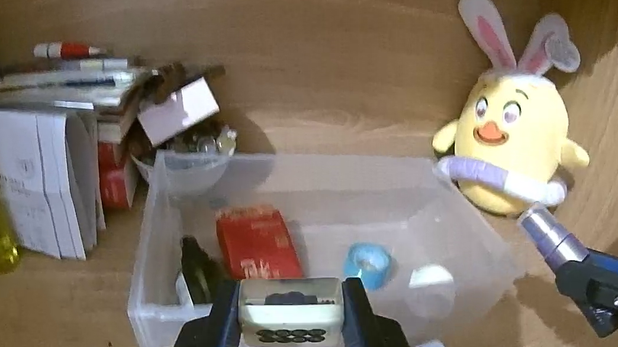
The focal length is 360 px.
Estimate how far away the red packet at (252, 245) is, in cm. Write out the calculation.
Actual size ~ 6.0 cm
Endpoints: (220, 250), (292, 240)
Apparent size = sqrt((292 - 220)**2 + (250 - 240)**2) = 73 px
Distance from the camera = focal length * actual size / apparent size = 360 * 6.0 / 73 = 29.6 cm
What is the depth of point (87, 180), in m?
0.271
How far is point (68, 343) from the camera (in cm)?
20.9
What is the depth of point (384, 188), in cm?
35.2
